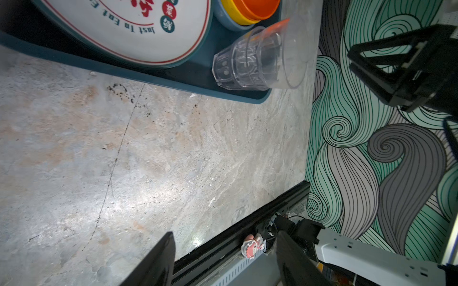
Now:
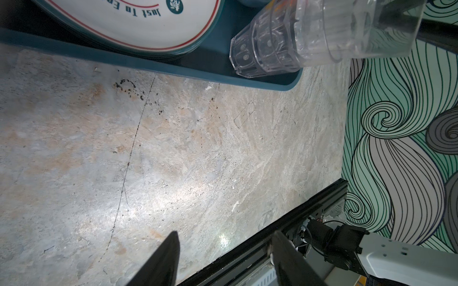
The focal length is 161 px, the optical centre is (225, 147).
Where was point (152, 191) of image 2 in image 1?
[137, 186]
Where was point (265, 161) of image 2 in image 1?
[239, 162]
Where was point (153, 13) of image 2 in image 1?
[148, 30]
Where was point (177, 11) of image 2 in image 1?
[169, 30]
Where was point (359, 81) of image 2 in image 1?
[321, 98]
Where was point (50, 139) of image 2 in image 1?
[43, 133]
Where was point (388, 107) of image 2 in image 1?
[342, 121]
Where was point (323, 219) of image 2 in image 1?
[288, 215]
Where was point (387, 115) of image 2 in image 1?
[341, 128]
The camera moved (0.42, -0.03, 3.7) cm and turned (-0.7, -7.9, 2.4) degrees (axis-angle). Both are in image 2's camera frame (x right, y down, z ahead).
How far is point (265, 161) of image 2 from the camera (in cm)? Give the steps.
Same point in image 1: (239, 162)
Lens distortion: small
Without the rotation = (239, 162) rotated by (0.7, 7.9, -2.4) degrees = (262, 159)
Disparity in x = 262 − 265 = -3 px, too small to triangulate
Depth by eye ≈ 34.2 cm
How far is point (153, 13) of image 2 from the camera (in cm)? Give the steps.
Same point in image 1: (148, 30)
Lens distortion: small, but non-square pixels can throw off triangulation
Depth by eye ≈ 16.6 cm
